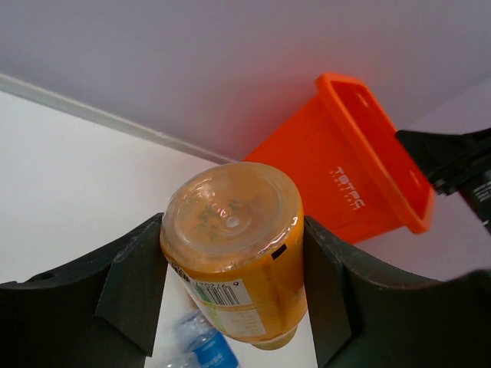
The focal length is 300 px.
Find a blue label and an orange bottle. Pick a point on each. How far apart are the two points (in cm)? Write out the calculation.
Blue label: at (213, 354), depth: about 46.5 cm
Orange bottle: at (232, 233), depth: about 11.7 cm
Difference across the image: about 24.7 cm
Depth difference = 46.5 - 11.7 = 34.8 cm
Straight-line distance = sqrt(difference across the image^2 + depth difference^2) = sqrt(24.7^2 + 34.8^2) = 42.7 cm
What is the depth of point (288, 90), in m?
0.67
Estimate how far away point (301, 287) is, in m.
0.14
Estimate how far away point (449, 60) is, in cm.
67.6
